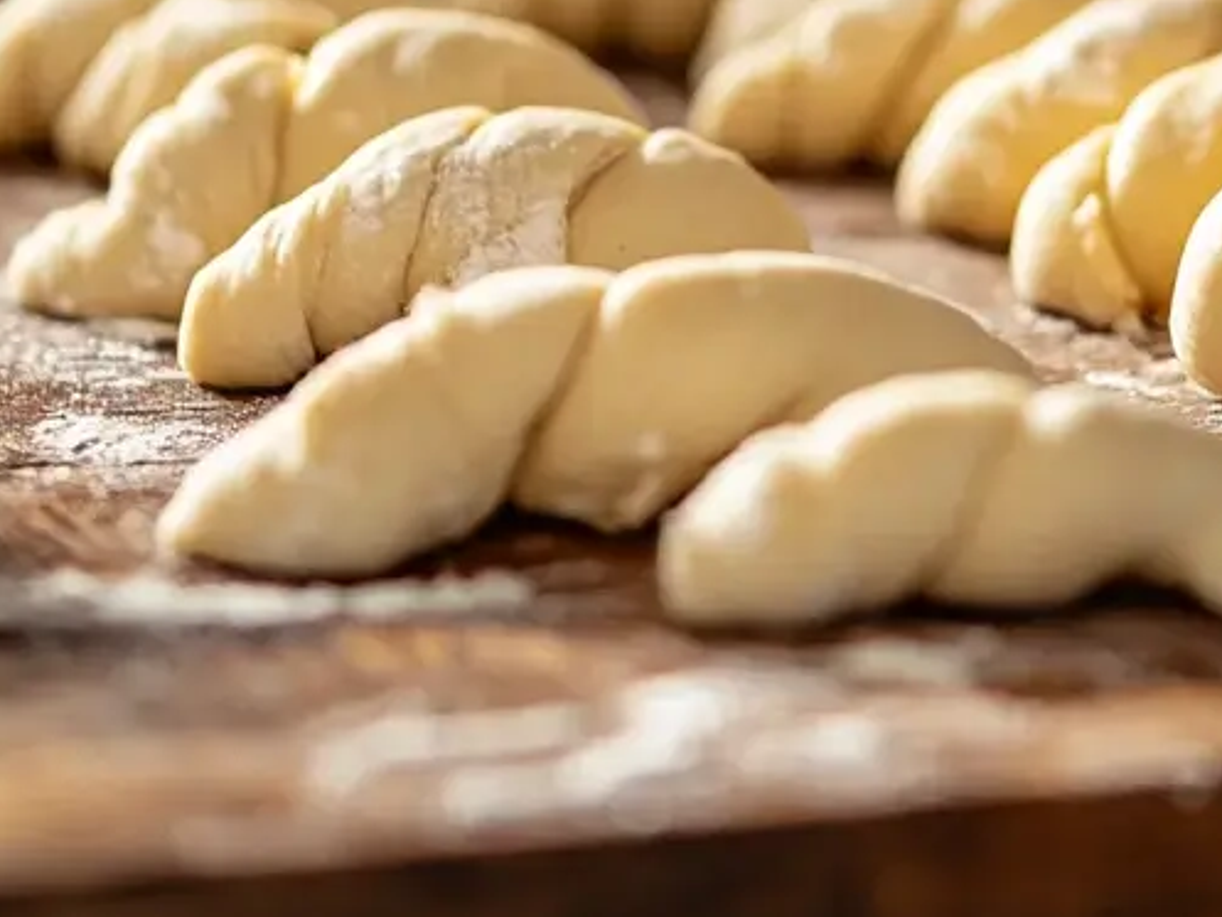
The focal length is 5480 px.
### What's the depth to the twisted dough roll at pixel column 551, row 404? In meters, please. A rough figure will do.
Roughly 0.63 meters

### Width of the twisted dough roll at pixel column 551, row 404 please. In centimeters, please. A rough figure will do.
Roughly 3 centimeters

